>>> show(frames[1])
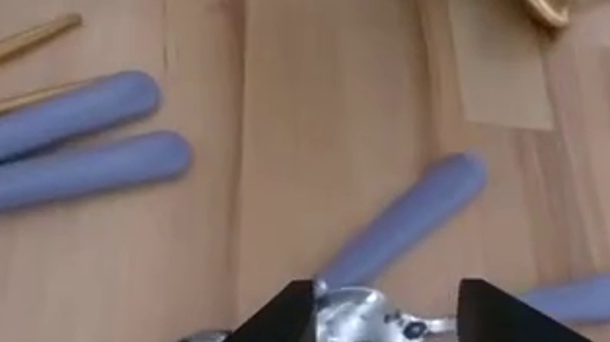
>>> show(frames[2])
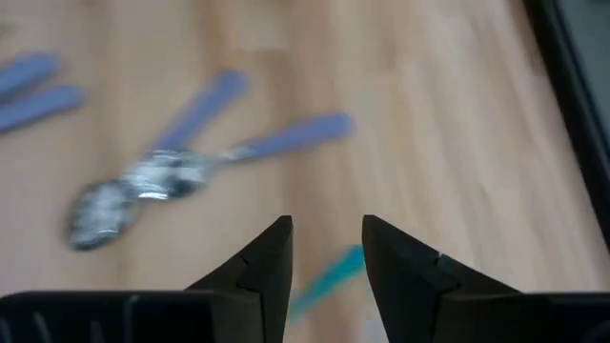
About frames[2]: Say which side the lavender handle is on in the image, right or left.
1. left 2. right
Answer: 1
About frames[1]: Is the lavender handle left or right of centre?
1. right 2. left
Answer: 1
